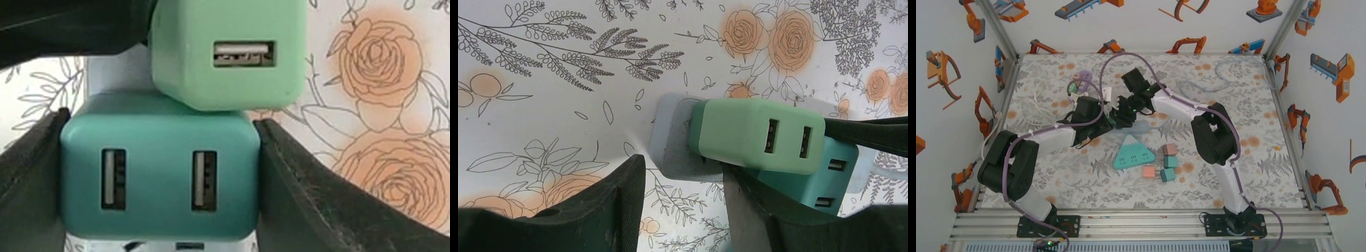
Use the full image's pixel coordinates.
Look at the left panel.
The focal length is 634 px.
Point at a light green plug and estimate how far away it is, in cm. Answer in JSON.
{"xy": [227, 5], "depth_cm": 12.1}
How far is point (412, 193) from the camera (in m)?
0.20
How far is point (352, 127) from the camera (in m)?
0.20
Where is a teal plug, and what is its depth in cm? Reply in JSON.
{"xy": [159, 174], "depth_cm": 12.4}
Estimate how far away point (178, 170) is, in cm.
12.4
